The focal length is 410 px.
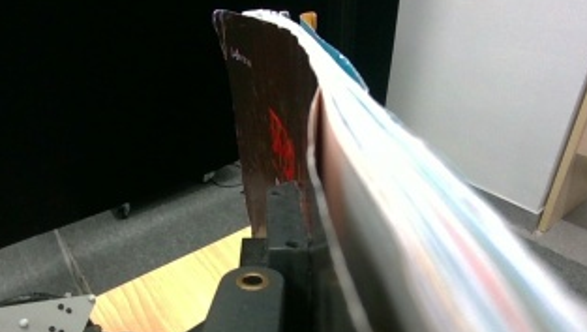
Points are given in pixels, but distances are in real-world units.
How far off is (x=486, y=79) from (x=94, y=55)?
50.79 inches

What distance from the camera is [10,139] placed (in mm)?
1169

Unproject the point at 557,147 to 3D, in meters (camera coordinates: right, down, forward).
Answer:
(0.848, -0.058, 1.353)

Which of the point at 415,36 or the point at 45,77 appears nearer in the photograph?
the point at 45,77

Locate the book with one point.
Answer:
(274, 124)

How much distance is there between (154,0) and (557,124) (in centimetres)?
131.5

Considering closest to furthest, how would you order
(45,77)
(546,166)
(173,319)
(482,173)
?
1. (173,319)
2. (45,77)
3. (546,166)
4. (482,173)

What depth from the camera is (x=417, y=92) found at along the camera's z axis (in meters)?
1.699

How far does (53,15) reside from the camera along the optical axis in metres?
1.100

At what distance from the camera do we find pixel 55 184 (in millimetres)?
1317

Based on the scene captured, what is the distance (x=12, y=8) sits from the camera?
1.036 m

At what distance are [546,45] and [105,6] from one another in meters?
1.315

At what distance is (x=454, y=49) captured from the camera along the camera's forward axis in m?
1.515

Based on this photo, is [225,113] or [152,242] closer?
[152,242]

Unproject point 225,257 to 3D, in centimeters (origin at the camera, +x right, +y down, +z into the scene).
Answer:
(-9.0, 12.3, 53.3)

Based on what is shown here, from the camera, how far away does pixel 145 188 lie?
1.544 meters

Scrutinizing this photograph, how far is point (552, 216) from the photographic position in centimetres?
146.3

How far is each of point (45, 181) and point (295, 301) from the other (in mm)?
1458
